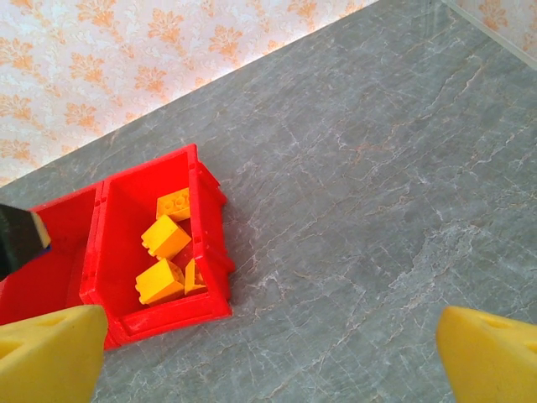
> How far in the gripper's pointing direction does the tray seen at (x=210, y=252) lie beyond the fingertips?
Around 7.0 in.
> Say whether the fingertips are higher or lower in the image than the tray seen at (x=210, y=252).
Lower.
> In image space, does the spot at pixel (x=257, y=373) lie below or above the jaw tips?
Below.
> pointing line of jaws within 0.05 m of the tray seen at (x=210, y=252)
No.
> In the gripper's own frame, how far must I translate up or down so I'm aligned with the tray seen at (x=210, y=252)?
Down by 4.0 in.
